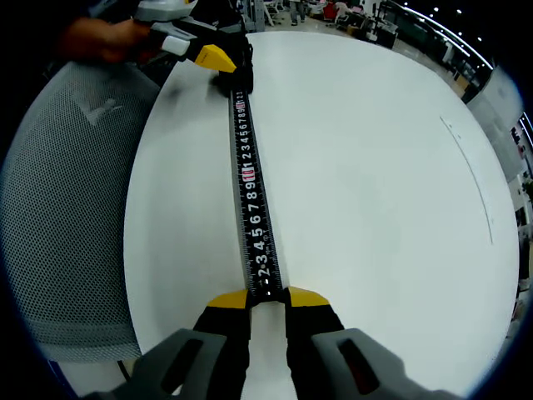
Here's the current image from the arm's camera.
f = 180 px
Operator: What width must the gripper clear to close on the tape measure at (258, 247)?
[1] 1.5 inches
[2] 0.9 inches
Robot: [2]
